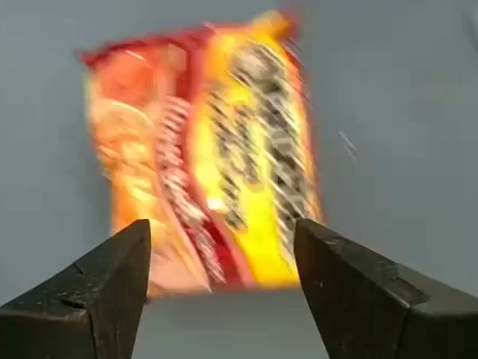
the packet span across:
4 inches
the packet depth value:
6 inches
